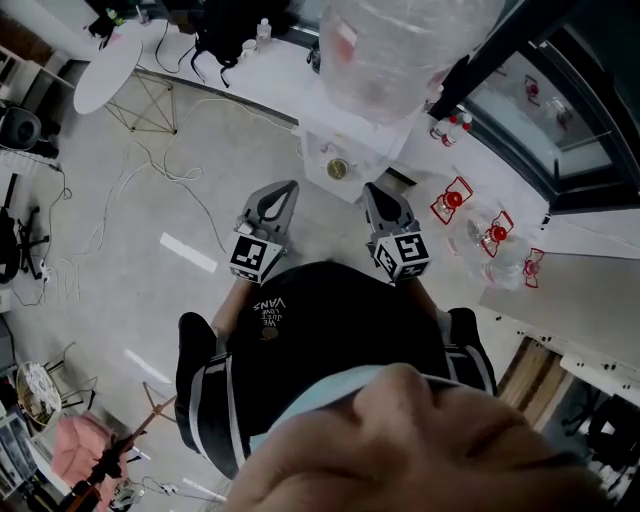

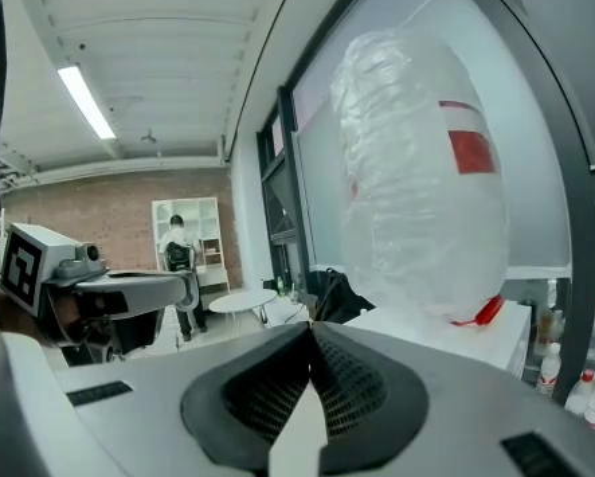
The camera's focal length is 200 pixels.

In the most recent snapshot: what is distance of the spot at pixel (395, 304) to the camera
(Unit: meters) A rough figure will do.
0.3 m
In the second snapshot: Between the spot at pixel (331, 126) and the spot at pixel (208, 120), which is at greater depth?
the spot at pixel (208, 120)
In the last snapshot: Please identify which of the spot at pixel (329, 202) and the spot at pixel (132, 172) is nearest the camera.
the spot at pixel (329, 202)
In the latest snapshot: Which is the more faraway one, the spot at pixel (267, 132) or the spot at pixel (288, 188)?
the spot at pixel (267, 132)
